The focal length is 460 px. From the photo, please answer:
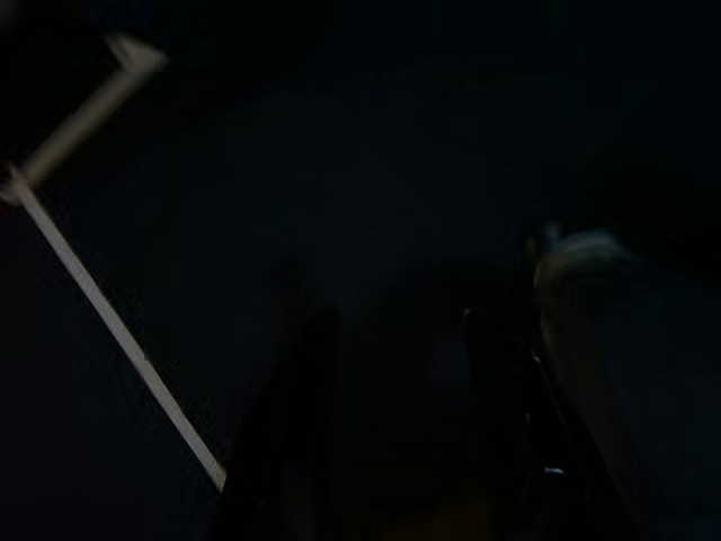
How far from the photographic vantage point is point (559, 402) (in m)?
0.079

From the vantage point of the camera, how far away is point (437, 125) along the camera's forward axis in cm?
62.2

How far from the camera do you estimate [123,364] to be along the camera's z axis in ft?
2.531

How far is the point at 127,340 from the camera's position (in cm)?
78.5

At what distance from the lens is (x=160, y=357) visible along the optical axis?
78.5 cm

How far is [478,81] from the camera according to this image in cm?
60.2

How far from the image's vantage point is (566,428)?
74mm
